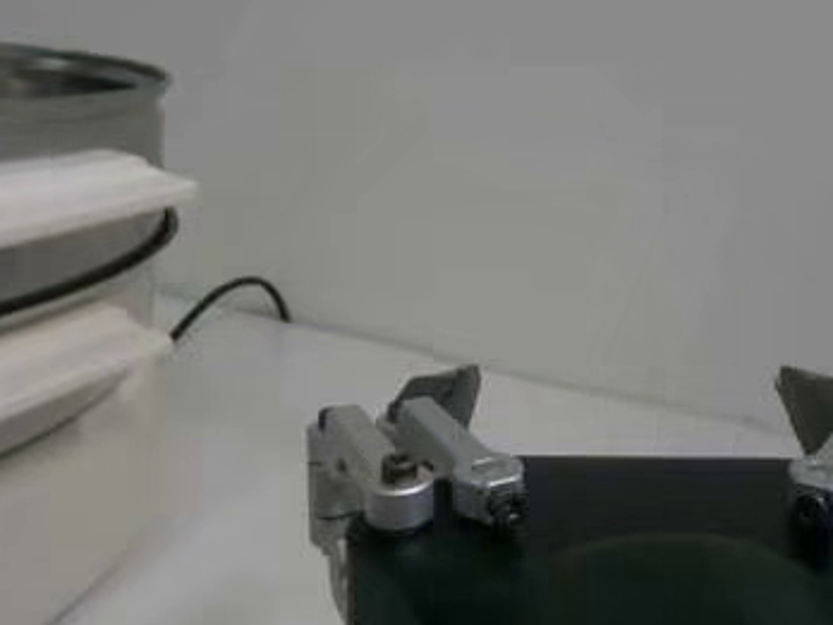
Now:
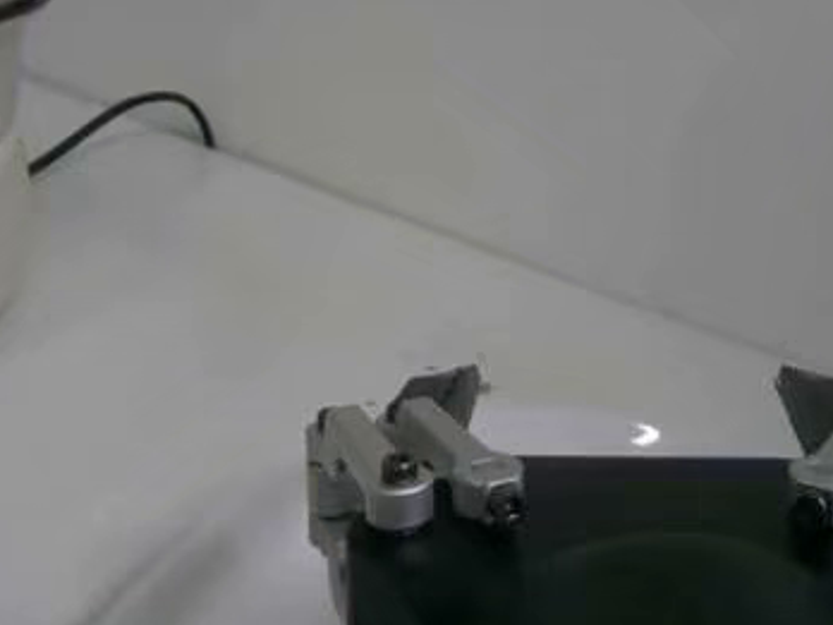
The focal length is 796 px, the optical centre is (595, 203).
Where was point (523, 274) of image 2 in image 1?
[602, 402]
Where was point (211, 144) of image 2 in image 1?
[286, 318]
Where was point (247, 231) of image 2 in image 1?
[343, 398]
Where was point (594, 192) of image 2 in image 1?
[659, 315]
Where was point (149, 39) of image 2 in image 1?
[222, 228]
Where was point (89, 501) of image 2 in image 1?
out of view
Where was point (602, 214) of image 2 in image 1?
[668, 335]
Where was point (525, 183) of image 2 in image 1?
[592, 315]
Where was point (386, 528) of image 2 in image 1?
on the gripper
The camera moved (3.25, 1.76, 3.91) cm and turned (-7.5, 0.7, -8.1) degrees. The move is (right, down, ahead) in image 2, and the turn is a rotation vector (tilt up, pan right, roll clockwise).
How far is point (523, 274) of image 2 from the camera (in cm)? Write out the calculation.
In image 1: (602, 402)
Lens distortion: small
With the camera's turn undone = (602, 402) rotated by (7.5, -0.7, 8.1) degrees = (572, 293)
Disparity in x = 572 - 523 = 49 px
Pixels from centre = 572 - 595 = -23 px
Depth = (focal length * move right - pixels from centre * move ahead) / disparity = (796 * 3.25 - (-23) * 3.91) / 49 = (2587 - (-89.93)) / 49 = 2676.93 / 49 = 54.6 cm
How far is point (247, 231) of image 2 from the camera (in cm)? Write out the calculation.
In image 1: (343, 398)
Lens distortion: small
With the camera's turn undone = (343, 398) rotated by (7.5, -0.7, 8.1) degrees = (320, 254)
Disparity in x = 320 - 247 = 73 px
Pixels from centre = 320 - 595 = -275 px
Depth = (focal length * move right - pixels from centre * move ahead) / disparity = (796 * 3.25 - (-275) * 3.91) / 73 = (2587 - (-1075.25)) / 73 = 3662.25 / 73 = 50.2 cm
